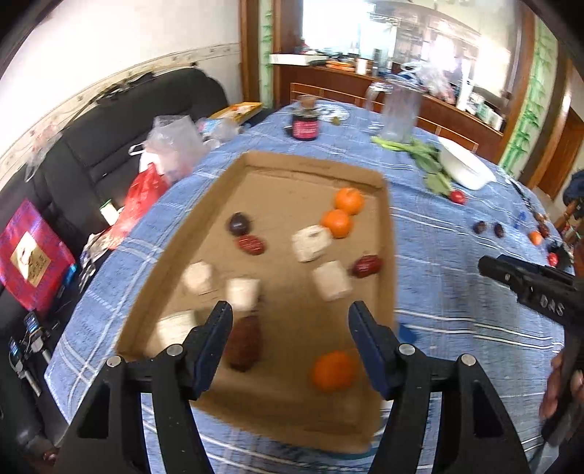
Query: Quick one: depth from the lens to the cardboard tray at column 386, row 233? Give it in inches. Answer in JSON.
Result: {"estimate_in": 9.0}
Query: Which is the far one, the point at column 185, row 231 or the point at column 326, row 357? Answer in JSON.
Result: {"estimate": "point at column 185, row 231"}
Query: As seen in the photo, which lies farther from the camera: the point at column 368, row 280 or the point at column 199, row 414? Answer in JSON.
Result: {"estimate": "point at column 368, row 280"}
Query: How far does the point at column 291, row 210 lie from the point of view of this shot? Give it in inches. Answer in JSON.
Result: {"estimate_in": 10.7}
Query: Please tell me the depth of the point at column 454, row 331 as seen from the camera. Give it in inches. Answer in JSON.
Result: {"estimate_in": 6.9}
